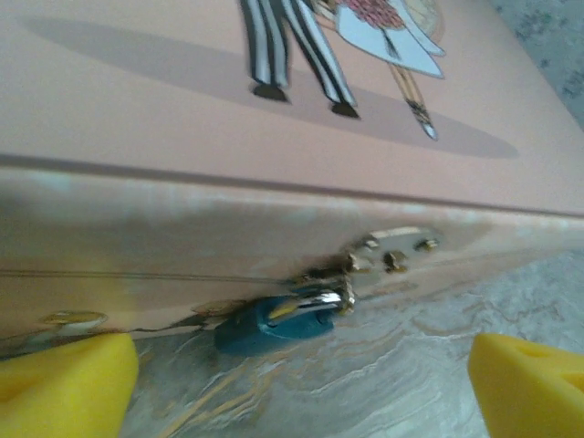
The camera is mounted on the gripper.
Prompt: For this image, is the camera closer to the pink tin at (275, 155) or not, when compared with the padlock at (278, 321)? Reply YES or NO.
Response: YES.

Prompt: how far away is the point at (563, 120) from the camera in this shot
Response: About 13 cm.

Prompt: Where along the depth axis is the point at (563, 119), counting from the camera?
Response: About 13 cm.

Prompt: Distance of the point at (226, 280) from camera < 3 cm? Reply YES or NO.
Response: NO.

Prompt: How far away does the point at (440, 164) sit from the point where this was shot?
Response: About 7 cm.

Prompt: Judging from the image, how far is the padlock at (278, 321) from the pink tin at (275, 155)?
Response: About 5 cm.

